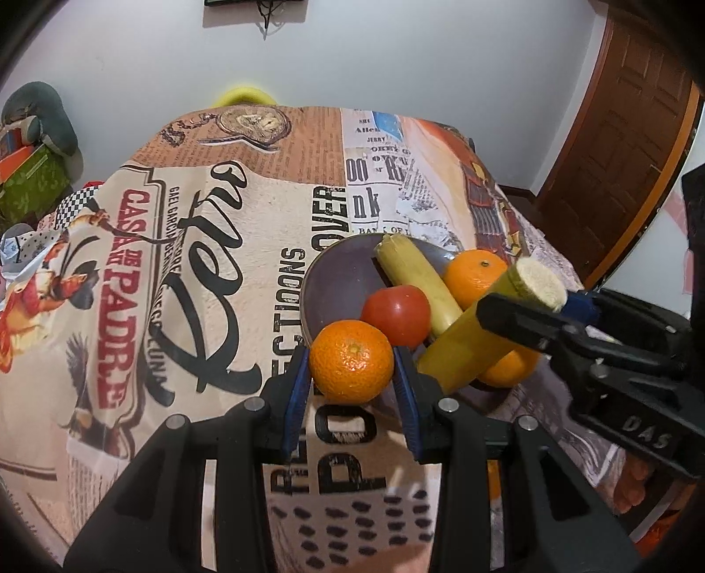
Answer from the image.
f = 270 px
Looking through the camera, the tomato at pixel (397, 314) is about 167 mm away.
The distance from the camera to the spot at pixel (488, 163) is 1518 mm.
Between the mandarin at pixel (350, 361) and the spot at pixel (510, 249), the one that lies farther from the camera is the spot at pixel (510, 249).
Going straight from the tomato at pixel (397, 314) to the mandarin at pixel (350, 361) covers 72 mm.
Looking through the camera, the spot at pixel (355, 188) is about 342 mm away.
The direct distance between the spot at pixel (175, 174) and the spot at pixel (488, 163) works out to 1805 mm.
